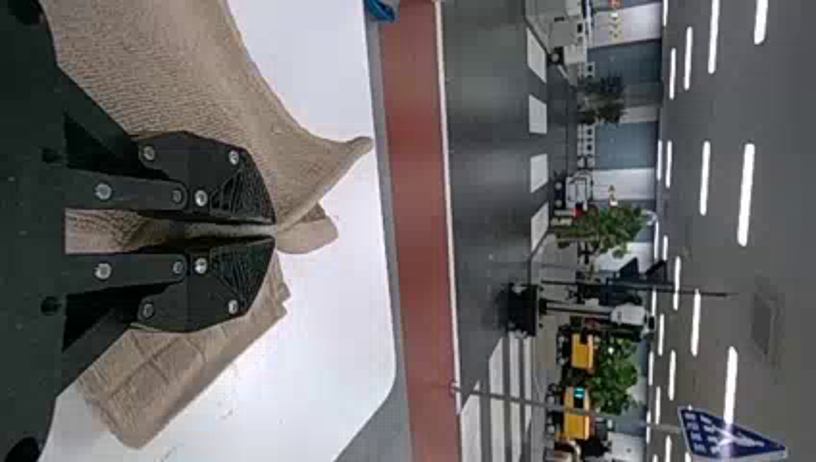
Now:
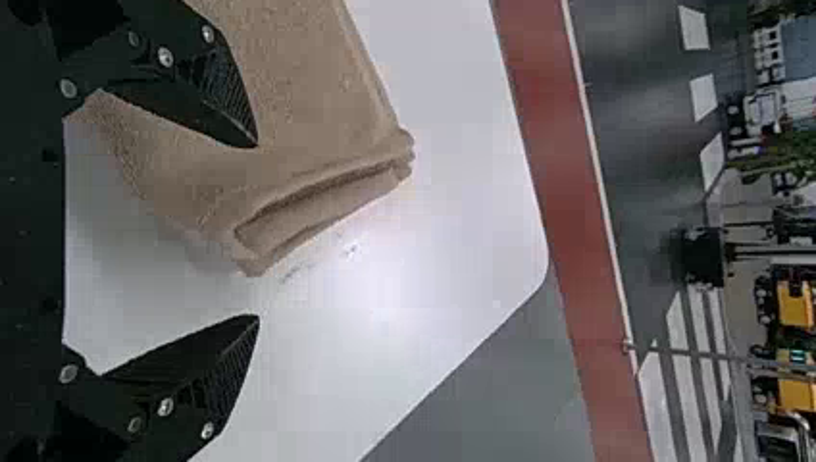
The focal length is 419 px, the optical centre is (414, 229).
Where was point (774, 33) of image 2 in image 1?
[591, 130]
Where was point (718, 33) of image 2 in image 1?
[555, 121]
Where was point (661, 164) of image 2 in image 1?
[500, 225]
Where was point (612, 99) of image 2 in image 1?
[470, 160]
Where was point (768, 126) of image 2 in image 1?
[580, 204]
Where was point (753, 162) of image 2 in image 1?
[566, 231]
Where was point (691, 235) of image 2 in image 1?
[516, 289]
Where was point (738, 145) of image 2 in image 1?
[558, 215]
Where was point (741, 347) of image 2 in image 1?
[542, 387]
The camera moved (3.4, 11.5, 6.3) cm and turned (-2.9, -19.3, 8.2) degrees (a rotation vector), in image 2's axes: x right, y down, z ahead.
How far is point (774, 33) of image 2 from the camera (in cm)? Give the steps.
Same point in image 1: (591, 130)
Lens distortion: small
Corrected for the turn = (591, 130) rotated by (2.9, 19.3, -8.2) degrees = (775, 38)
Shift in y = 38 - 33 = 5 px, too small to triangulate
Depth ≈ 1058.9 cm
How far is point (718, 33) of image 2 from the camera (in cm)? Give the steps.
Same point in image 1: (555, 121)
Lens distortion: small
Corrected for the turn = (555, 121) rotated by (2.9, 19.3, -8.2) degrees = (720, 40)
Shift in y = 40 - 33 = 7 px, too small to triangulate
Depth ≈ 719.9 cm
